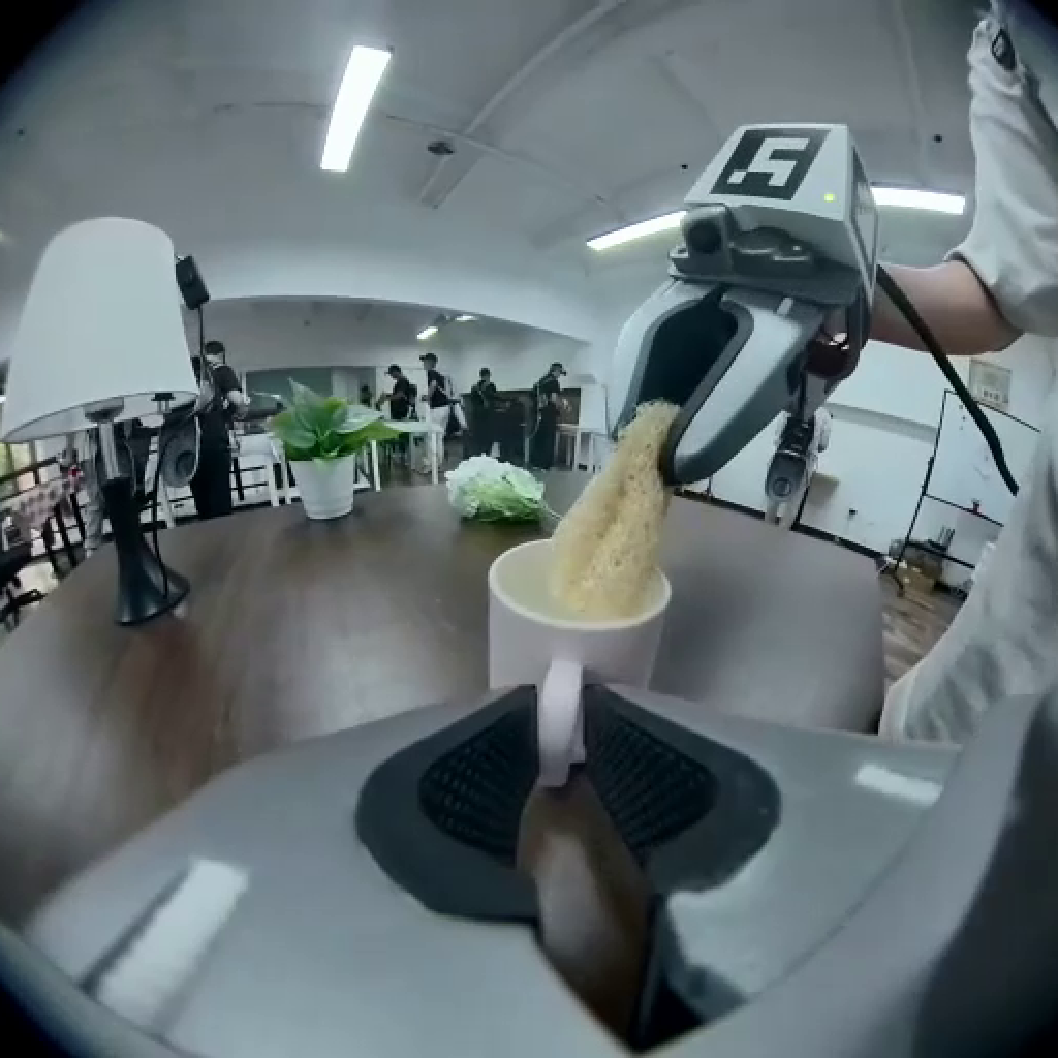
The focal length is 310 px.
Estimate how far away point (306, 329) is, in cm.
317.6
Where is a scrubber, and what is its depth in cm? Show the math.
Position in the image: (620, 525)
Edge pixels: (572, 505), (665, 514)
Apparent size = √((665 − 572)² + (514 − 505)²) = 93 px
Physical size ≈ 3.9 cm
Depth = focal length × physical size / apparent size = 310 × 3.9 / 93 = 13.0 cm
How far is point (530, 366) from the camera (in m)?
4.78
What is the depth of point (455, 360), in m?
4.83
